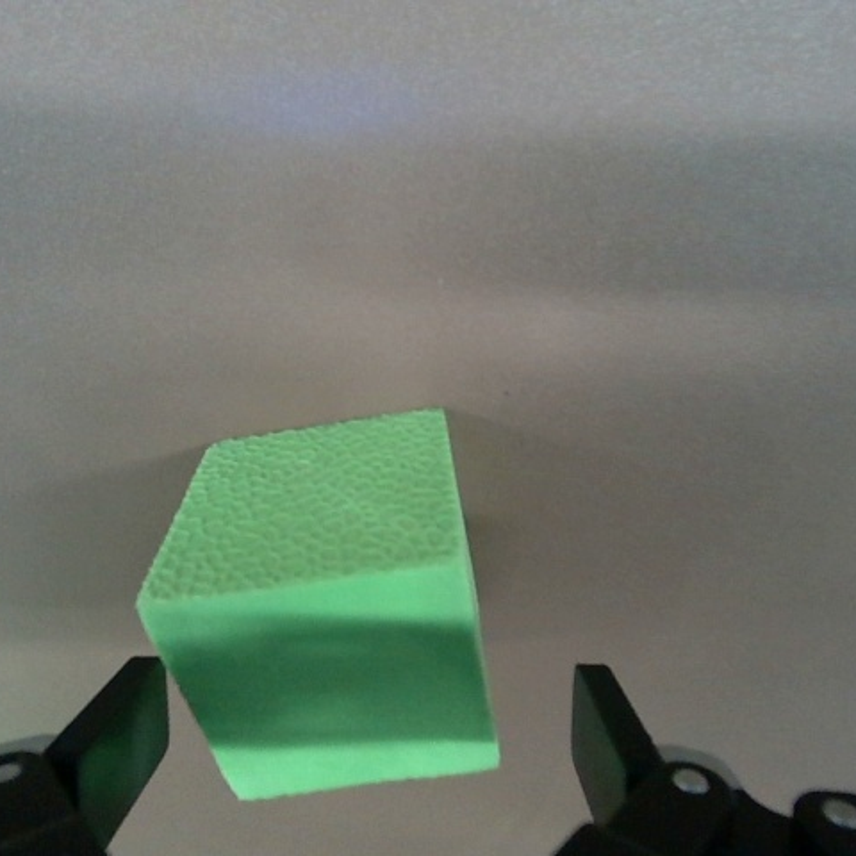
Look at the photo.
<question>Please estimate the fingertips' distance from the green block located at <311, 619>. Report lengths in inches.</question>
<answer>1.9 inches.</answer>
